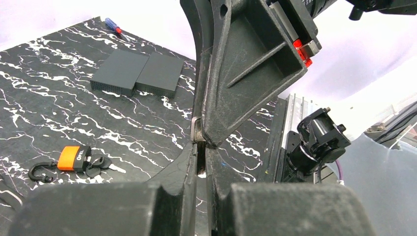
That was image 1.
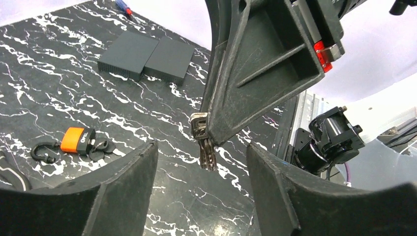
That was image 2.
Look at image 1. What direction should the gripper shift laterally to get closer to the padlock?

left

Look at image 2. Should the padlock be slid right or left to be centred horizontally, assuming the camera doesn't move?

right

